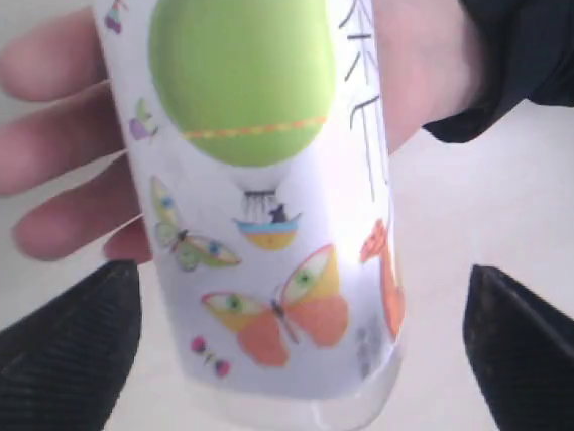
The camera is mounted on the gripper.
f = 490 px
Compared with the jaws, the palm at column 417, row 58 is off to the right.
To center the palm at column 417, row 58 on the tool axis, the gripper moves 3.3 centimeters to the right and 4.9 centimeters up.
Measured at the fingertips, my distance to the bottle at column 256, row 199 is 3.9 centimeters.
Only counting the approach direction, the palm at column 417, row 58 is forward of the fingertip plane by 5.5 centimeters.
